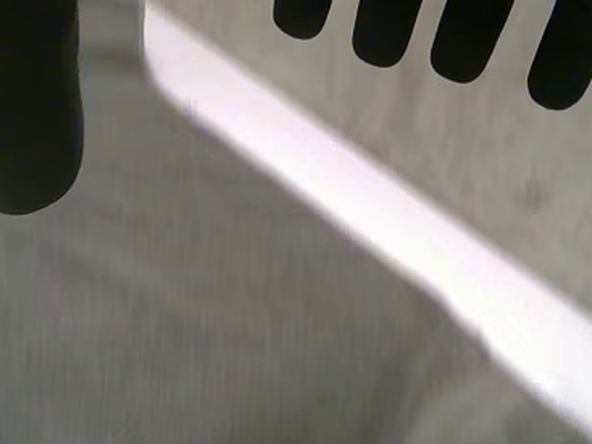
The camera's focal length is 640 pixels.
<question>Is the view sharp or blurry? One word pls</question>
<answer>Blurry</answer>
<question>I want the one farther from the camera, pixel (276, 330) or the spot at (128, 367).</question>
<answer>pixel (276, 330)</answer>
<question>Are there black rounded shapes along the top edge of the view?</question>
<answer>Yes, several of them</answer>
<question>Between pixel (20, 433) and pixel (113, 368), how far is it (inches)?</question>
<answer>2.2</answer>
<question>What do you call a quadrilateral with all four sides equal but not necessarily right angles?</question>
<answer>A rhombus</answer>
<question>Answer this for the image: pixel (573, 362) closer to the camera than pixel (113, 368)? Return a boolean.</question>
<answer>false</answer>
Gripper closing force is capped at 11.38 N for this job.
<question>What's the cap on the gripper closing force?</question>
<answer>The closing force is capped at 11.38 N.</answer>
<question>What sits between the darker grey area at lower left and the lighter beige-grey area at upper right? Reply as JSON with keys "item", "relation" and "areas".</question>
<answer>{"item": "bright white strip", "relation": "between", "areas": ["darker grey area", "lighter beige-grey area"]}</answer>
